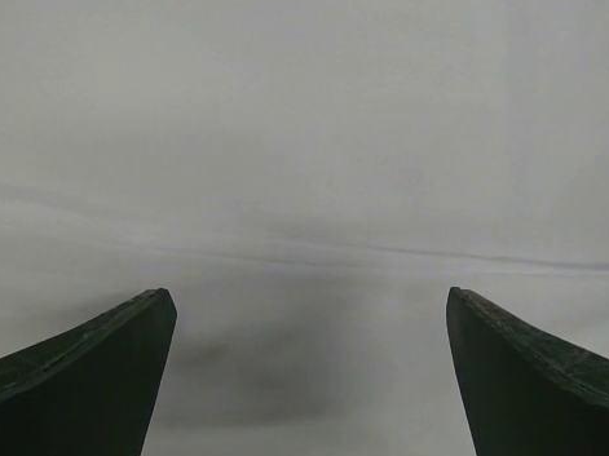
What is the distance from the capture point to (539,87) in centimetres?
21.1

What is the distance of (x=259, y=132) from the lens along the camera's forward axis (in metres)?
0.183

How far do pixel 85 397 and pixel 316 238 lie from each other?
4.08 inches

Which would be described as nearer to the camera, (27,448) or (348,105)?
(27,448)

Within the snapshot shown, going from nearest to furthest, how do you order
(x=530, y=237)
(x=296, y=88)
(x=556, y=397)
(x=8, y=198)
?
(x=556, y=397)
(x=8, y=198)
(x=296, y=88)
(x=530, y=237)

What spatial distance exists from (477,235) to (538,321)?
4.6 centimetres

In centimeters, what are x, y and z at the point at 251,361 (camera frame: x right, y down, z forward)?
(-1.9, 4.8, 18.0)

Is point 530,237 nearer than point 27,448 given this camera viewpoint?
No

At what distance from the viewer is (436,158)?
0.652 feet

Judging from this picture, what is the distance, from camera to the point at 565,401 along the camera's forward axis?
0.246 feet

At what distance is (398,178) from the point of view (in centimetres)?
19.5

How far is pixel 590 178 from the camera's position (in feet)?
0.707

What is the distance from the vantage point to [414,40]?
198mm

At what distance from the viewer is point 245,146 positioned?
7.17 inches

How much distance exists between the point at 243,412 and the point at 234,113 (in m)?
0.107

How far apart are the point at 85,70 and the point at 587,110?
20.1 centimetres

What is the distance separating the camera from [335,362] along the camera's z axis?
0.614 ft

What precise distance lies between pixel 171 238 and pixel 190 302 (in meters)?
0.023

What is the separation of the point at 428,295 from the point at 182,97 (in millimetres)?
117

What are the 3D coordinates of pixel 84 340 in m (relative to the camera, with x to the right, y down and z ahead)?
(-0.045, 0.023, 0.105)

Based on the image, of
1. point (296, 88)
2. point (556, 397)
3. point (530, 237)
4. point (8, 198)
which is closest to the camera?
point (556, 397)

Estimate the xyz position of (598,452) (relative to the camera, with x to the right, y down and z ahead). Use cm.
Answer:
(4.0, 3.1, 6.6)

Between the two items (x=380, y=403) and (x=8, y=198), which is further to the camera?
(x=380, y=403)
